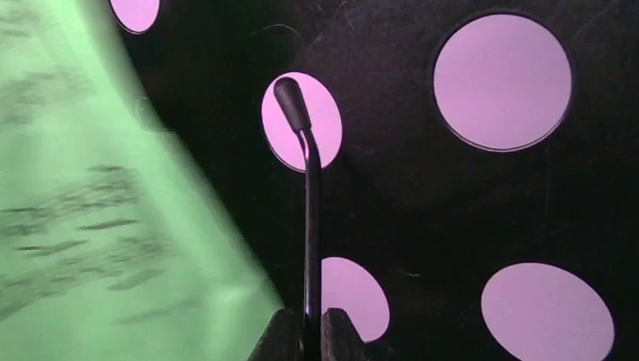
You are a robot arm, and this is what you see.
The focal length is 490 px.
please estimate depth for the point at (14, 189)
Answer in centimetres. 14.2 centimetres
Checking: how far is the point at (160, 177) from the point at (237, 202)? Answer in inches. 1.1 inches
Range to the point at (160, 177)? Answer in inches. 5.5 inches
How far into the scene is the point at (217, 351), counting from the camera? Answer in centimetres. 14.6 centimetres
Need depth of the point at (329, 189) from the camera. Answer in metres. 0.107 metres
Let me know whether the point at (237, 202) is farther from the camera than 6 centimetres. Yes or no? Yes
